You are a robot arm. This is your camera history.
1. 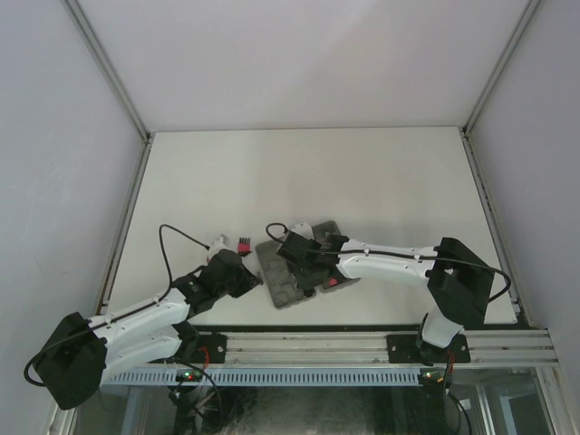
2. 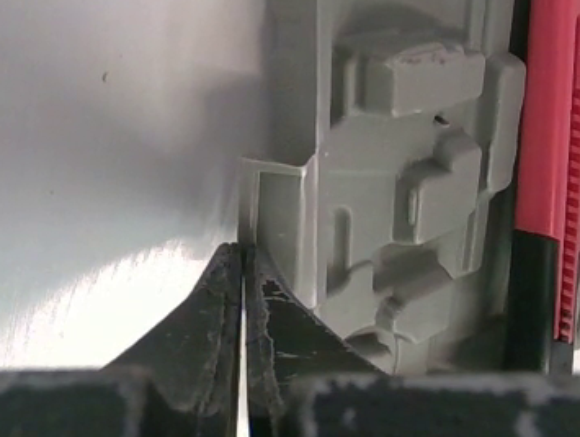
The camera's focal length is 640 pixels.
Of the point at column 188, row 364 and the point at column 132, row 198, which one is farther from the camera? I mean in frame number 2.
the point at column 132, row 198
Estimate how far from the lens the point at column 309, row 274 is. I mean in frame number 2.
roughly 15.3 cm
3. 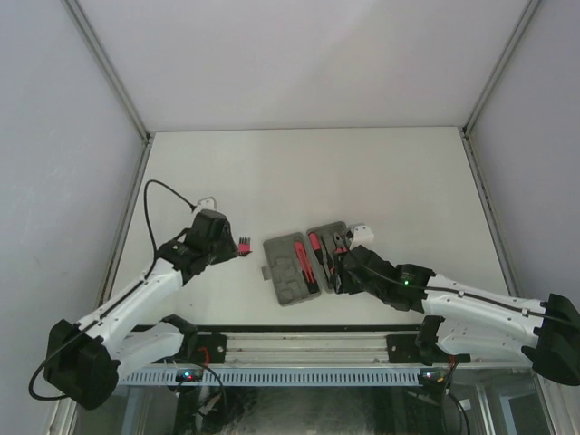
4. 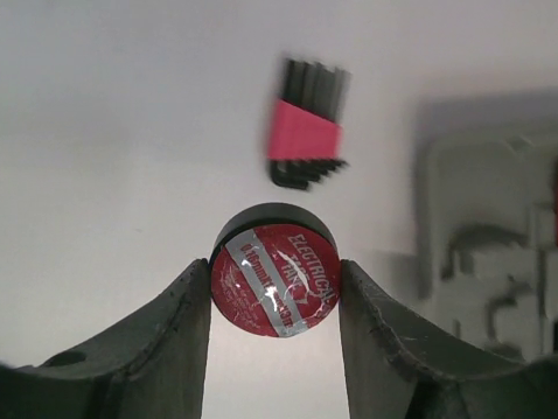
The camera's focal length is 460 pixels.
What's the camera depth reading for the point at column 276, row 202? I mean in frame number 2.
roughly 14.3 cm
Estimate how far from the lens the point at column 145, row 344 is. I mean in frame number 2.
roughly 9.0 cm
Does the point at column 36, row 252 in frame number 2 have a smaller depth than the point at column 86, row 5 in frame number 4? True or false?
true
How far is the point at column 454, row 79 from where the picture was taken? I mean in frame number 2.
roughly 16.9 cm
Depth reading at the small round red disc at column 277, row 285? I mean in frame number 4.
roughly 13.5 cm
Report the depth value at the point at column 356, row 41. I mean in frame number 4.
roughly 22.6 cm
